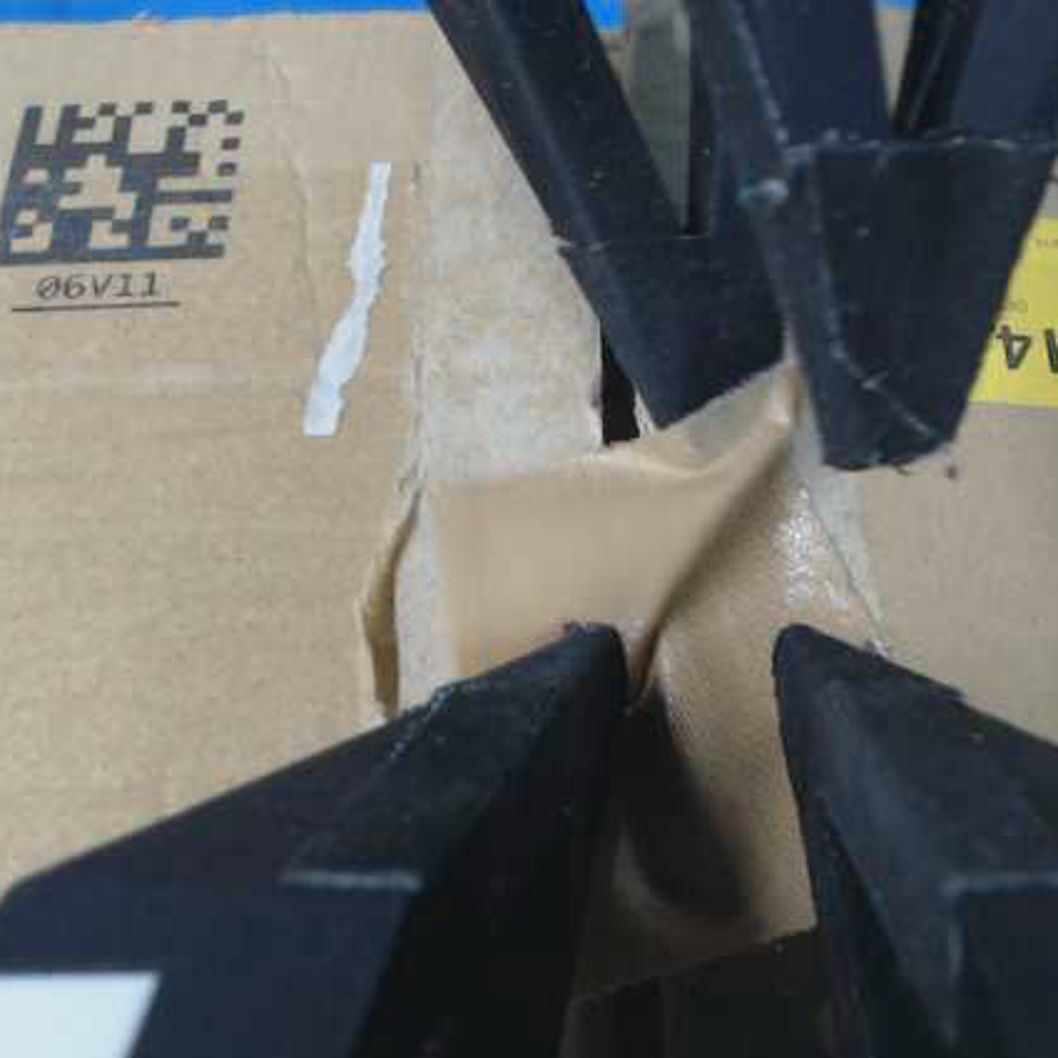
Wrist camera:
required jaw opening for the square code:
0.03 meters
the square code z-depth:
0.22 meters
